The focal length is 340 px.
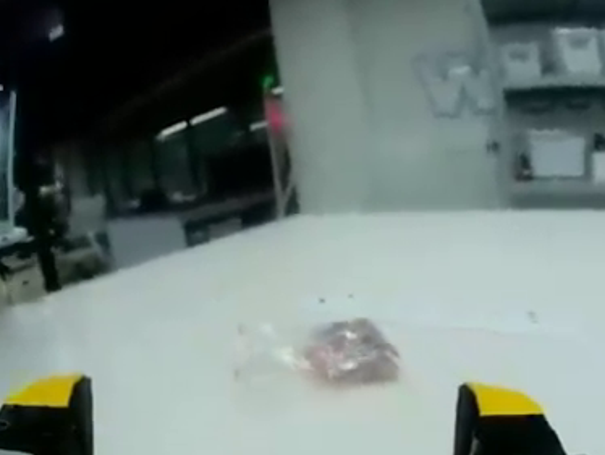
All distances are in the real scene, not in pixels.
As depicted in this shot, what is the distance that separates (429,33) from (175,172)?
11.413ft

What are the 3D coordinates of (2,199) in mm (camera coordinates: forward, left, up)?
(430, 530, 50)

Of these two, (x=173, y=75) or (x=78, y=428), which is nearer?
(x=78, y=428)

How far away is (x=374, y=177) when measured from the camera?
3.270 metres

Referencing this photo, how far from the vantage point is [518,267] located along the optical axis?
418 millimetres

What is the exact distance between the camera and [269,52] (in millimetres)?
3458

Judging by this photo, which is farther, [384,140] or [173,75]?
[173,75]

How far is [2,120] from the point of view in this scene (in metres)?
0.422

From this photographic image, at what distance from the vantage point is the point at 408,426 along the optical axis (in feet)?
0.608

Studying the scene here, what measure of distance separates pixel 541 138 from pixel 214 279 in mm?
2680

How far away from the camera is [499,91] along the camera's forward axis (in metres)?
1.989

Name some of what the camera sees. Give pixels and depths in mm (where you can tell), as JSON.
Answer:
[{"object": "resealable bag", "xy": [329, 350], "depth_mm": 298}, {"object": "white table", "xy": [566, 311]}]

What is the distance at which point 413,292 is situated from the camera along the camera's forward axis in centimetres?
40.8

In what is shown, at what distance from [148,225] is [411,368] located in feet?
8.100

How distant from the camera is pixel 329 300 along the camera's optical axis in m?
0.420

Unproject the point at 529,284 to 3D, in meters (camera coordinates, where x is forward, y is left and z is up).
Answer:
(0.358, -0.291, -0.070)

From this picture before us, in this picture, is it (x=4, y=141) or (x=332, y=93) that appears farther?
(x=332, y=93)

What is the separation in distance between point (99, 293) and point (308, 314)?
39.2cm
